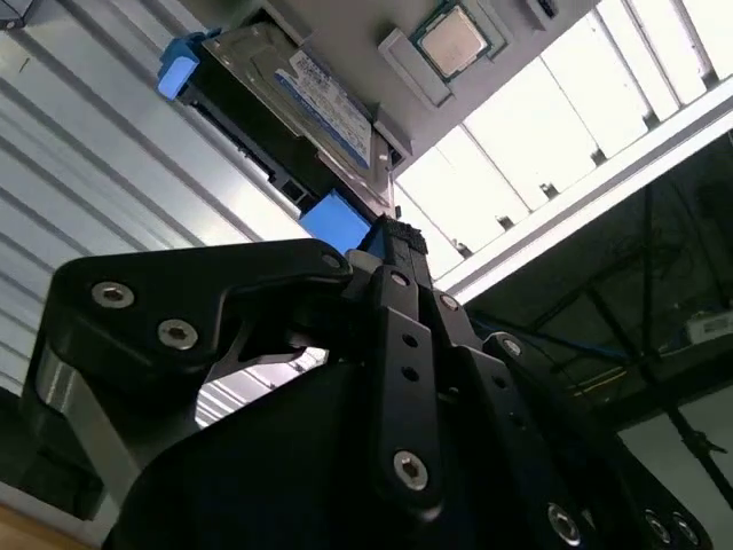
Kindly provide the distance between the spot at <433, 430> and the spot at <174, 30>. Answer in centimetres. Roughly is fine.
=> Just about 31 centimetres.
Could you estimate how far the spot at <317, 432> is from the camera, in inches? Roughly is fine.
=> The depth is 3 inches.
